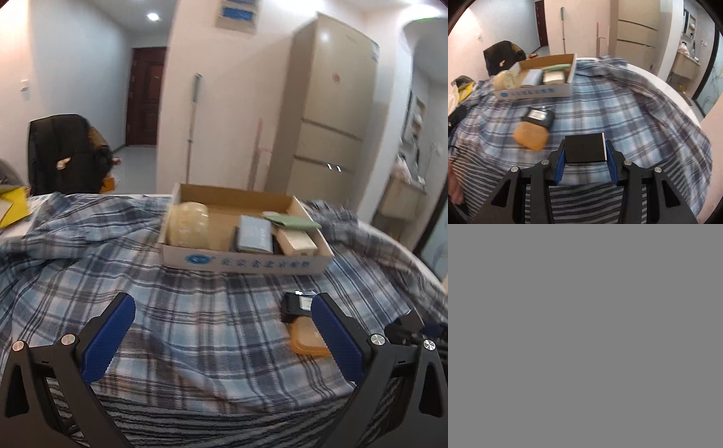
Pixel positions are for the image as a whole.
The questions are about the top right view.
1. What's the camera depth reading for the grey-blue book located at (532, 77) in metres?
~0.241m
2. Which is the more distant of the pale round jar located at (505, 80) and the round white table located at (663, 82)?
the round white table
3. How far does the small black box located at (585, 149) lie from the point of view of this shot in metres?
~0.097m
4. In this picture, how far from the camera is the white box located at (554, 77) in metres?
~0.229m
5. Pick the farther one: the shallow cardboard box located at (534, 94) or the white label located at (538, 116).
the shallow cardboard box
